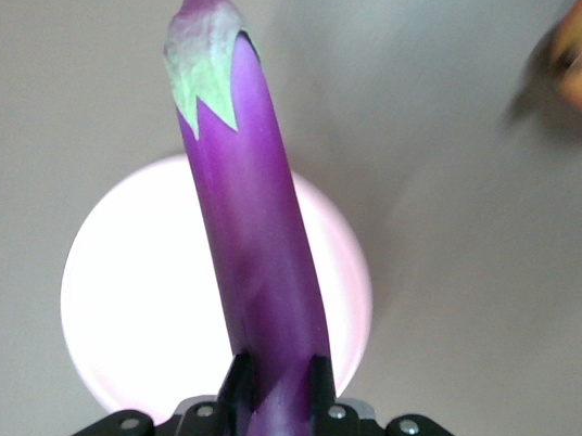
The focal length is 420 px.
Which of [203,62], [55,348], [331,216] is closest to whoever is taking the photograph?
[203,62]

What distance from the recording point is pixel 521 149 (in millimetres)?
277

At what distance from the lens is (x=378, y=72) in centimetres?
27.5

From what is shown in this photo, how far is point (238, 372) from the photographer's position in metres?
0.14

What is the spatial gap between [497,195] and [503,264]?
0.157 feet

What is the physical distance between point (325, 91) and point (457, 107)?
0.09m

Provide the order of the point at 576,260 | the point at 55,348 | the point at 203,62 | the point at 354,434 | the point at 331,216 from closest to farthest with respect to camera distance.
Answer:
the point at 354,434 < the point at 203,62 < the point at 331,216 < the point at 576,260 < the point at 55,348

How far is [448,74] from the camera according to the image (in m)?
0.27

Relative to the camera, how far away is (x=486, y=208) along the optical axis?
0.923ft

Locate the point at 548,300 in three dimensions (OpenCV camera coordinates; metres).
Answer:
(0.182, 0.059, 0.286)

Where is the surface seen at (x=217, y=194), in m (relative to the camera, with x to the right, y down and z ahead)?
(-0.026, -0.008, 0.150)

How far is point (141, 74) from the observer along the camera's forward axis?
0.923 ft

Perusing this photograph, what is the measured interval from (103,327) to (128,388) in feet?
0.15

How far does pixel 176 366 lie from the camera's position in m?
0.29

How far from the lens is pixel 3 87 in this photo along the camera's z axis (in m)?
0.29

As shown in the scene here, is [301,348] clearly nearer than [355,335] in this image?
Yes

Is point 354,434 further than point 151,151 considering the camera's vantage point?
No

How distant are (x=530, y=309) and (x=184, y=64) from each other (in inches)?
10.85

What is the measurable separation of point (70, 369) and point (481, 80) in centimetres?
35.0

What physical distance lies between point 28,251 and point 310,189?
202mm

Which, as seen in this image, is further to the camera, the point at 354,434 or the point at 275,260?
the point at 275,260

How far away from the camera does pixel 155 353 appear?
293 millimetres

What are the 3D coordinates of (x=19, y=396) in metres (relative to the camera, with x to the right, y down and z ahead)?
(-0.200, 0.132, 0.310)
